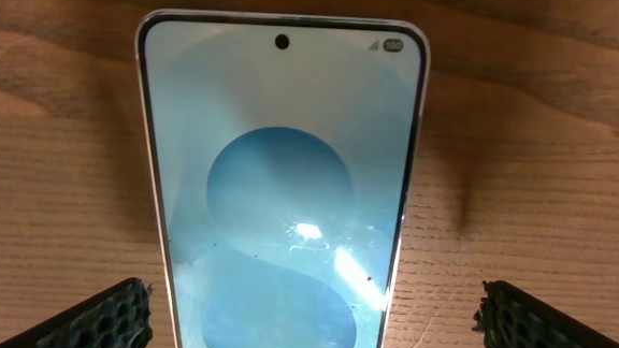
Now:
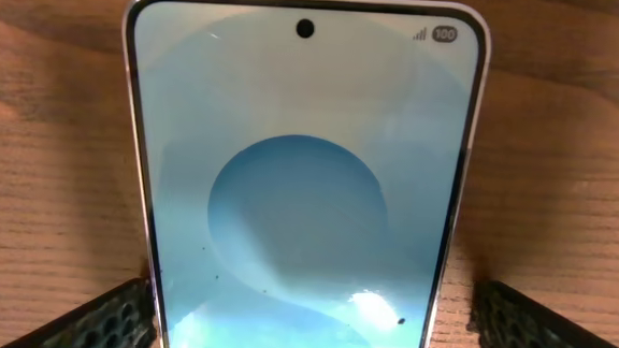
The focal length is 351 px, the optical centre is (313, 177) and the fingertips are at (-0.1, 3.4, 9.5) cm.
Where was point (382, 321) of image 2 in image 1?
[353, 279]
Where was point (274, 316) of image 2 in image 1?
[263, 277]
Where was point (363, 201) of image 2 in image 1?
[334, 180]
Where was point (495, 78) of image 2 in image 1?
[439, 79]
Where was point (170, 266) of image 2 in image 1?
[176, 236]
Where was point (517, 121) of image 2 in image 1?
[459, 114]
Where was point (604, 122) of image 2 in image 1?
[530, 114]
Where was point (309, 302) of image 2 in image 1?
[291, 264]
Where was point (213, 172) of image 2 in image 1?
[212, 158]
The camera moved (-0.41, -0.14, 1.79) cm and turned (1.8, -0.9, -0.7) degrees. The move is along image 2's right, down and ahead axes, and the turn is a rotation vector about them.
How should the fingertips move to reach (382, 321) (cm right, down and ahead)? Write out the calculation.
In image 1: (353, 279)
Lens distortion: small
Without the rotation = (353, 279) rotated by (-1.8, 0.9, 0.7) degrees = (358, 292)
Shift in y = 292 - 321 = -29 px
Pixels from centre = 292 - 177 = 115 px
Depth = (focal length · move down - pixels from centre · move ahead) / shift = (351 · (-0.14) - 115 · 1.79) / (-29) = (-49.14 - 205.85) / (-29) = -254.99 / (-29) = 8.8 cm
Right of the camera = (x - centre x) · depth / focal length = (382 - 313) · 8.8 / 351 = 1.7 cm
Down from the camera = (y - centre y) · depth / focal length = (321 - 177) · 8.8 / 351 = 3.6 cm
From the fingertips = (right, down, depth) - fingertips = (1.7, 3.6, 8.8) - (-0.1, 3.4, 9.5) = (1.8, 0.2, -0.7) cm
Between the fingers? yes
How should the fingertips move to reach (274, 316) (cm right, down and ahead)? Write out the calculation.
In image 1: (263, 277)
Lens distortion: small
Without the rotation = (263, 277) rotated by (-1.8, 0.9, 0.7) degrees = (267, 288)
Shift in y = 288 - 316 = -28 px
Pixels from centre = 288 - 177 = 111 px
Depth = (focal length · move down - pixels from centre · move ahead) / shift = (351 · (-0.14) - 111 · 1.79) / (-28) = (-49.14 - 198.69) / (-28) = -247.83 / (-28) = 8.9 cm
Right of the camera = (x - centre x) · depth / focal length = (274 - 313) · 8.9 / 351 = -1.0 cm
Down from the camera = (y - centre y) · depth / focal length = (316 - 177) · 8.9 / 351 = 3.5 cm
From the fingertips = (right, down, depth) - fingertips = (-1.0, 3.5, 8.9) - (-0.1, 3.4, 9.5) = (-0.9, 0.1, -0.6) cm
Between the fingers? yes
